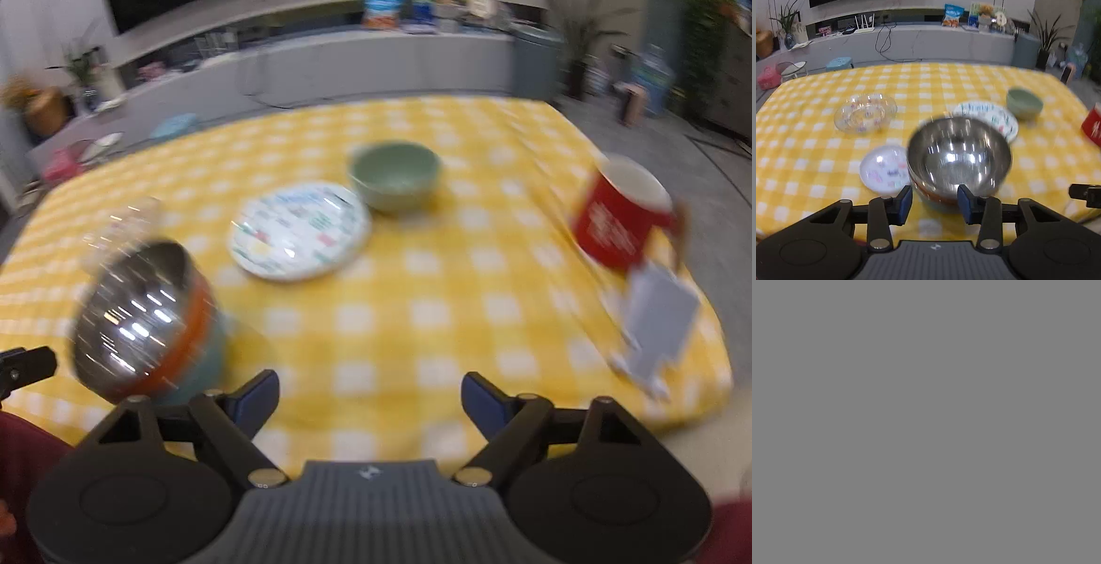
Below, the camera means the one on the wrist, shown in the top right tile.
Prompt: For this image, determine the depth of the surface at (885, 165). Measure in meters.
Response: 0.31 m from the camera.

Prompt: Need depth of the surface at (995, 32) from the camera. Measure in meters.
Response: Looks like 1.57 m.

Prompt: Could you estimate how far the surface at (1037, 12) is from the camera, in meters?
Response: Depth: 1.46 m.

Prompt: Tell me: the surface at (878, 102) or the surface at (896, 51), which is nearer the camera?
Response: The surface at (878, 102), it seems.

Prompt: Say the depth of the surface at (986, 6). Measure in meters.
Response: Close to 1.46 m.

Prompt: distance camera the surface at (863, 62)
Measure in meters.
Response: 1.62 m, roughly.

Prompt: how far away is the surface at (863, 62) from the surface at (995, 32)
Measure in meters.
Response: They're about 1.32 m apart.

